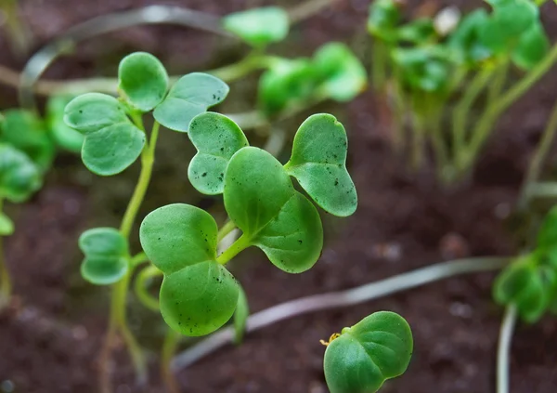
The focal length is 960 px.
How long is the green leaf cluster near 248,211 in actual size in cm? Return JSON. Answer: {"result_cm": 3.1}
Could you tell me how long the heart-shaped leaf near 188,268 is in the real world in cm? Return JSON. Answer: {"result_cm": 1.6}
Find the distance between the heart-shaped leaf near 188,268 and the green leaf cluster near 248,211. I need it in cm. Return JSON. Answer: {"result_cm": 1.0}
